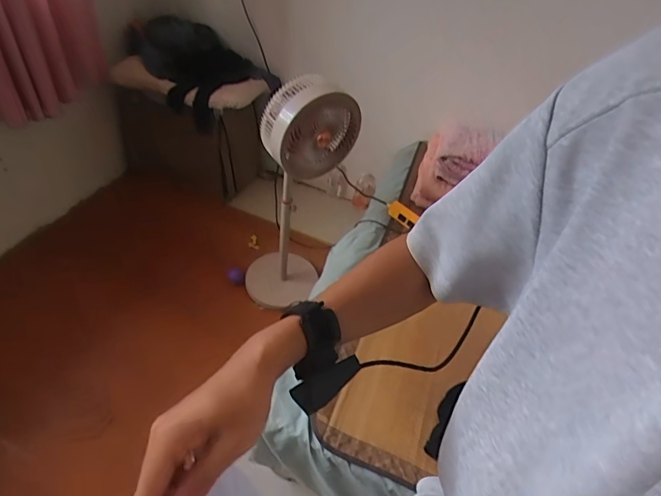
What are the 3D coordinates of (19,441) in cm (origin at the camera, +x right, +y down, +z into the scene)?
(-96.1, 59.6, 129.2)

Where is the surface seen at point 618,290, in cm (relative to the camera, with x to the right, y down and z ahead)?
(15.8, 2.3, 24.6)

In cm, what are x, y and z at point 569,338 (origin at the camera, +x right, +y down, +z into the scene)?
(14.9, 5.6, 27.8)

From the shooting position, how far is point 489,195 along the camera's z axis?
370 millimetres

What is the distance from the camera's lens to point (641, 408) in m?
0.216

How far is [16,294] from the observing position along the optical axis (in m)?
1.780

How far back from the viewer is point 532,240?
354mm

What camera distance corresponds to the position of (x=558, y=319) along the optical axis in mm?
288

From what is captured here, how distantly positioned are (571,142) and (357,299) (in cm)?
22.3

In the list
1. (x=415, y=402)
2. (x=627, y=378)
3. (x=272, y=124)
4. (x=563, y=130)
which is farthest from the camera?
(x=272, y=124)

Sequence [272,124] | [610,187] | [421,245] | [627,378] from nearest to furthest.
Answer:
1. [627,378]
2. [610,187]
3. [421,245]
4. [272,124]

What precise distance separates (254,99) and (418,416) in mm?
1546

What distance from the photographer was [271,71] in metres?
2.366

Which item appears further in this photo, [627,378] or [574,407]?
[574,407]

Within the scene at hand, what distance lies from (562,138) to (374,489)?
965 mm

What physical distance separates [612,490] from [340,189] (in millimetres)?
2298

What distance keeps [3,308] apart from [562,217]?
2113mm

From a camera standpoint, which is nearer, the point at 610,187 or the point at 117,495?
the point at 610,187

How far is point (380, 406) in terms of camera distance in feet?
3.485

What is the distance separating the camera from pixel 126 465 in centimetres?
135.8

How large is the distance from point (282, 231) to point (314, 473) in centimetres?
95.5

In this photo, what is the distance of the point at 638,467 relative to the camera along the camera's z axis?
0.204m

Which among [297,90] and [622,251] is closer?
[622,251]
